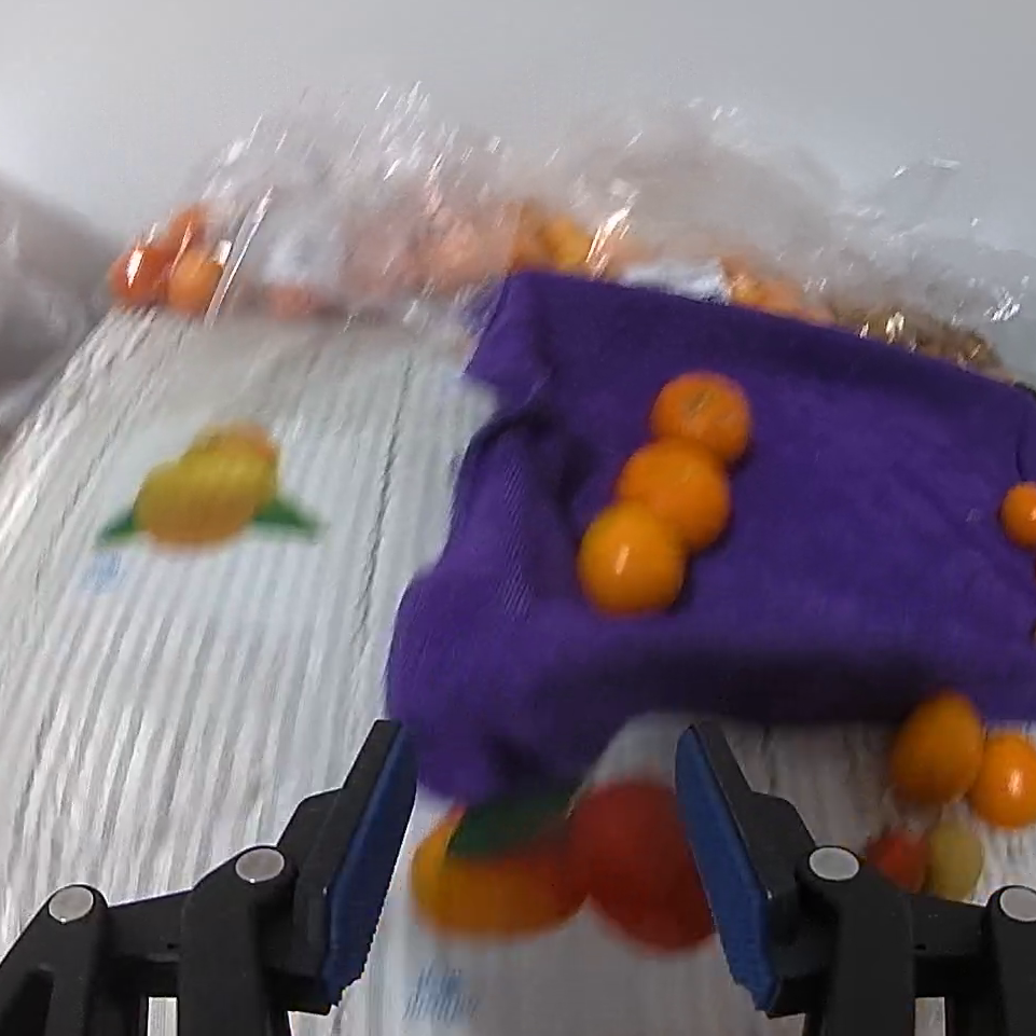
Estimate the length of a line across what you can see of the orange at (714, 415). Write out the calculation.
Real size: about 3.9 cm
Edge pixels: (659, 393), (751, 431)
Apparent size = sqrt((751 - 659)^2 + (431 - 393)^2) = 100 px
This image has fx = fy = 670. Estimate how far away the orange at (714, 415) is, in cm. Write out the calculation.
Depth = focal length * real size / apparent size = 670 * 3.9 / 100 = 26.1 cm
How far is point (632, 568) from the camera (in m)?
0.192
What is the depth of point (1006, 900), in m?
0.062
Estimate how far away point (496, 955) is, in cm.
14.2
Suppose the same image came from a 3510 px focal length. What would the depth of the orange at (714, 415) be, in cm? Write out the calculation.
Depth = focal length * real size / apparent size = 3510 * 3.9 / 100 = 136.9 cm
